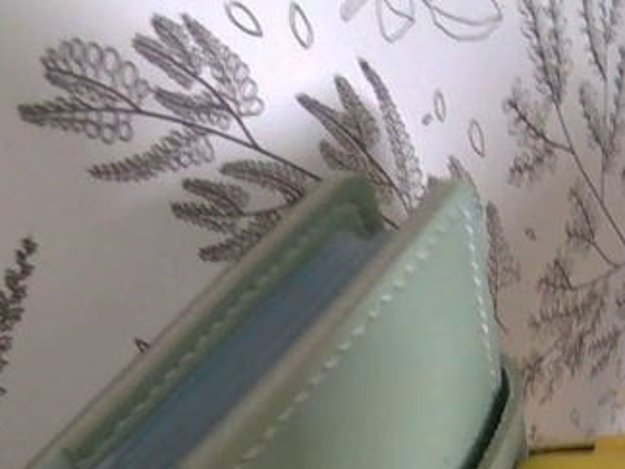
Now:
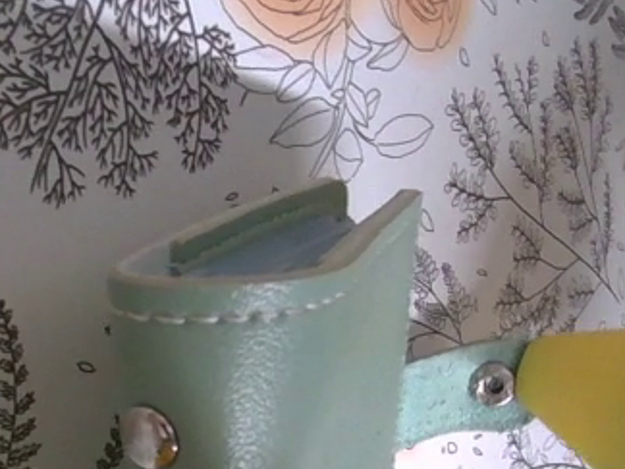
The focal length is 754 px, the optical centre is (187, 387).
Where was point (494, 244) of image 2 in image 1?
[548, 203]
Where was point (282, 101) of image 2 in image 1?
out of view
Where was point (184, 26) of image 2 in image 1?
out of view
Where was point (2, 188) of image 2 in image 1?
out of view
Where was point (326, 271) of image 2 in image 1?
moved
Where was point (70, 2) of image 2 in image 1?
out of view
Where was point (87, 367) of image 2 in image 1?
out of view
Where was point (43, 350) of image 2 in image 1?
out of view
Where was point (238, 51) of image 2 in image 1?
out of view
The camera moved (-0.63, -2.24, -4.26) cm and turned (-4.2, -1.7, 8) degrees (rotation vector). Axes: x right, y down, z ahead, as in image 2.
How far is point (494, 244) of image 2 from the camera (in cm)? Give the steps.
In image 1: (548, 203)
Lens distortion: small
Corrected for the turn = (548, 203) rotated by (4.2, 1.7, -8) degrees = (550, 88)
Disparity in y = 88 - 244 = -156 px
Pixels from centre = 88 - 387 = -299 px
Depth = (focal length · move down - pixels from centre · move ahead) / disparity = (754 · (-2.24) - (-299) · (-4.26)) / (-156) = (-1688.96 - 1273.74) / (-156) = -2962.7 / (-156) = 19.0 cm
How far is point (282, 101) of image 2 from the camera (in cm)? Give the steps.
In image 1: out of view, so can't triangulate
Depth by eye ≈ 13.3 cm
